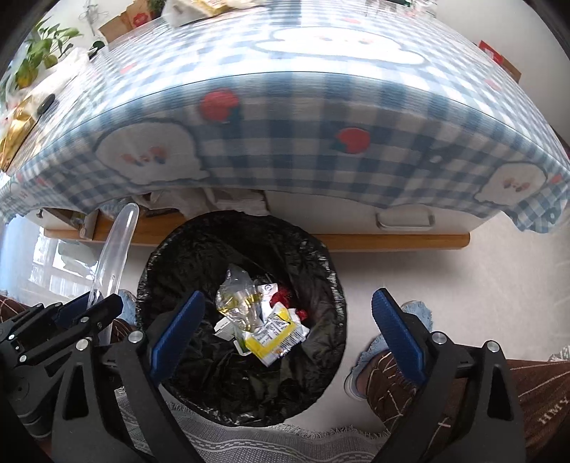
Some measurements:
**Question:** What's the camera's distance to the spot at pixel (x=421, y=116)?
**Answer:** 0.095 m

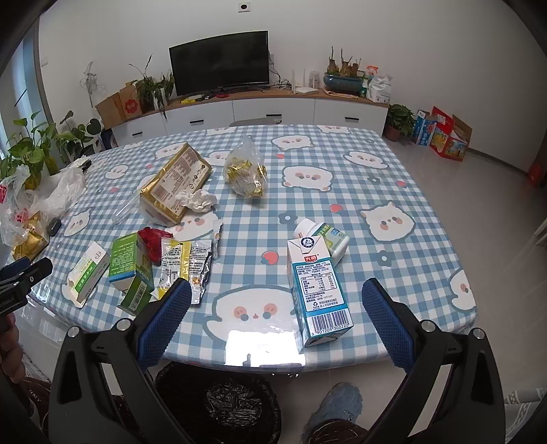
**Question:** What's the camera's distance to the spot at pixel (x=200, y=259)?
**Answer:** 0.269 m

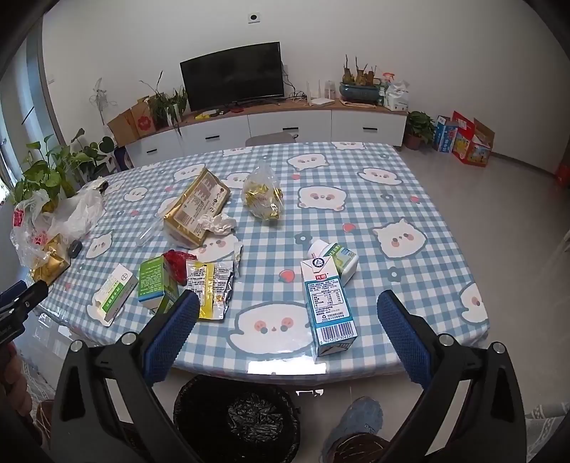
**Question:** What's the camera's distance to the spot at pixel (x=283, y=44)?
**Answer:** 1.117 m

